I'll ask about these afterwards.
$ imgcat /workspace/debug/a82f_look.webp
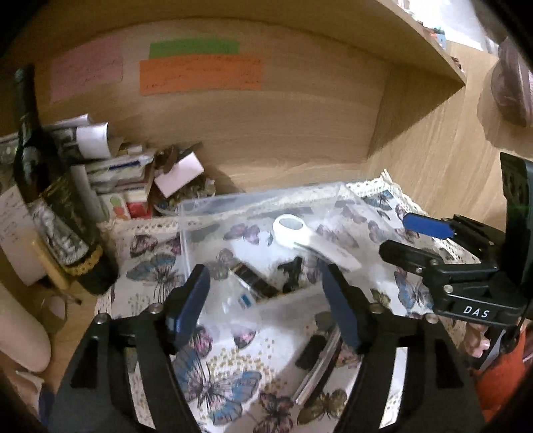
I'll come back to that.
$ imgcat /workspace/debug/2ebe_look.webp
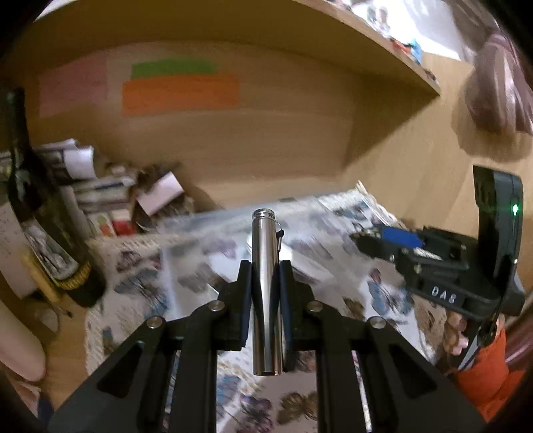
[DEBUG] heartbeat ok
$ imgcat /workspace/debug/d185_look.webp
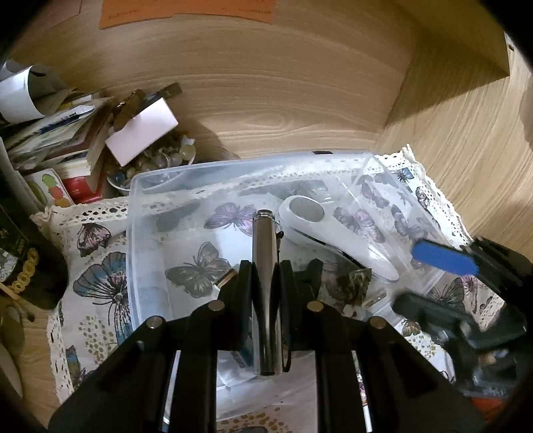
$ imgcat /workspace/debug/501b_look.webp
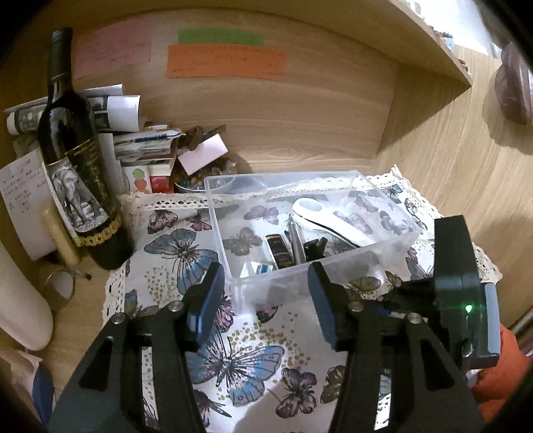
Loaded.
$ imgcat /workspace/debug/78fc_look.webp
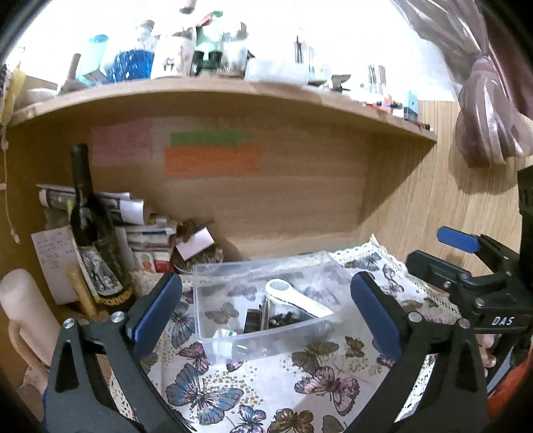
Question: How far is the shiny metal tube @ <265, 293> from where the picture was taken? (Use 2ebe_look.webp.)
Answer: Depth: 103 millimeters.

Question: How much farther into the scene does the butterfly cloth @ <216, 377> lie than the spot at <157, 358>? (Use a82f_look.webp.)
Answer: I'd say 101 millimeters.

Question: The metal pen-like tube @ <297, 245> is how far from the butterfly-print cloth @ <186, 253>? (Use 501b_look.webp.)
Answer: Somewhere around 139 millimeters.

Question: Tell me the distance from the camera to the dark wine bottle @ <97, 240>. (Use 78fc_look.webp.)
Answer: It's 203 millimeters away.

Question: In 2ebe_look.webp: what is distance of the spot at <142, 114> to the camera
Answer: Approximately 261 millimeters.

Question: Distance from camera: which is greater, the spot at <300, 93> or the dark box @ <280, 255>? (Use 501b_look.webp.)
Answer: The farther one is the spot at <300, 93>.

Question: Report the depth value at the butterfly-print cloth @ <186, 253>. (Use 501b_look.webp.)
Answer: Estimated at 235 millimeters.

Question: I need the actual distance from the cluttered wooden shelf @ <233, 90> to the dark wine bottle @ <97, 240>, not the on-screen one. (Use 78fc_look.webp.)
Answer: Somewhere around 252 millimeters.

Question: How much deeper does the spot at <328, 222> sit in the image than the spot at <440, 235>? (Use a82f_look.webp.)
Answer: Roughly 210 millimeters.

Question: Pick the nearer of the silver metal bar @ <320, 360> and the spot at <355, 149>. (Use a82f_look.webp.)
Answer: The silver metal bar @ <320, 360> is closest.

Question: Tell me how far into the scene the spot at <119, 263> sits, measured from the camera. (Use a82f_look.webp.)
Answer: Roughly 232 millimeters from the viewpoint.

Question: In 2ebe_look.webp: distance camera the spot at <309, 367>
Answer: Its depth is about 182 millimeters.

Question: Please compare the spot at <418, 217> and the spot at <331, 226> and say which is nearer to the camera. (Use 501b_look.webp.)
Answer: The spot at <331, 226> is closer.

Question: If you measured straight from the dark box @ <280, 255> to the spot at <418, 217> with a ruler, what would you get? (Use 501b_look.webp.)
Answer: Approximately 363 millimeters.

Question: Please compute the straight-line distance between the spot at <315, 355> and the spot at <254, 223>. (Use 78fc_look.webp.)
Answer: Around 318 millimeters.

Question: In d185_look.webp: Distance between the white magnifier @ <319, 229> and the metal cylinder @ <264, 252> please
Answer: Best guess: 78 millimeters.

